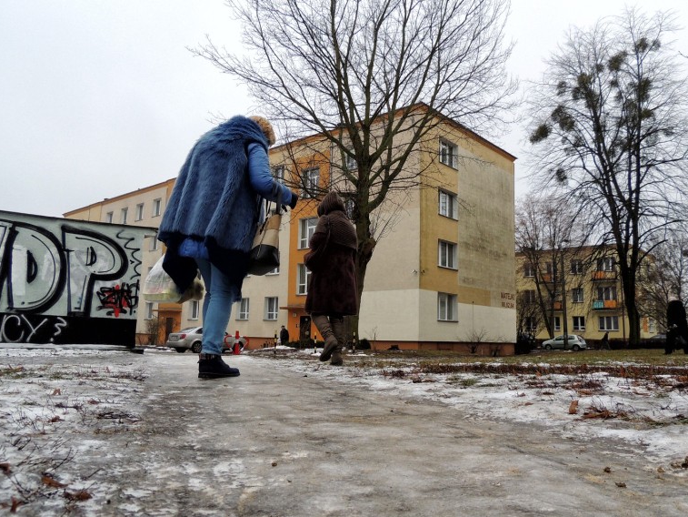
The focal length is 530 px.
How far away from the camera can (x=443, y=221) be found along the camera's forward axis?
96.2ft

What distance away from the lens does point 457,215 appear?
30.6m

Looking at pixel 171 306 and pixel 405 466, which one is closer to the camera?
pixel 405 466

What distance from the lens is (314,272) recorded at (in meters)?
7.06

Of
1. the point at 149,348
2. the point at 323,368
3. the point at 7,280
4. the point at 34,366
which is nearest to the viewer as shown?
the point at 34,366

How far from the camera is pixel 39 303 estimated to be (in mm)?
11015

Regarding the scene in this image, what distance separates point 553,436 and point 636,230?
1029 inches

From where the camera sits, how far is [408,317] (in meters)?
27.0

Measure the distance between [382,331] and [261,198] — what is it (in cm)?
2379

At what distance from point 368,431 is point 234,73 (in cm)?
1559

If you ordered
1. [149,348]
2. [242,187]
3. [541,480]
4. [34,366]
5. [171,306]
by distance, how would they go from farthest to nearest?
[171,306] → [149,348] → [34,366] → [242,187] → [541,480]

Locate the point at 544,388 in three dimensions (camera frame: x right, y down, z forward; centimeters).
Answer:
(152, 98, 397)

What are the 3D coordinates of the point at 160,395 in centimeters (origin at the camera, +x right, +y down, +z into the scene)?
(-118, 88, 341)

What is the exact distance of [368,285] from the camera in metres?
28.7

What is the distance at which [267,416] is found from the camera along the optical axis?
2842 mm

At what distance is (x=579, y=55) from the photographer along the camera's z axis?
26.7 metres

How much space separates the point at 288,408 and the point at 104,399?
3.38 feet

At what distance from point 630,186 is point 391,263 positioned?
40.9 feet

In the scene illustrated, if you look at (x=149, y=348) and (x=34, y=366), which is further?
(x=149, y=348)

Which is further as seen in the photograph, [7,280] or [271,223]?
[7,280]

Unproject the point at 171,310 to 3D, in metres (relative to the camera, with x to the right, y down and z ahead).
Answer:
(-13.88, 4.21, 42.79)

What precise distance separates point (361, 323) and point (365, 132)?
14.5 m

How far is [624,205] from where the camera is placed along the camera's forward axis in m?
24.7
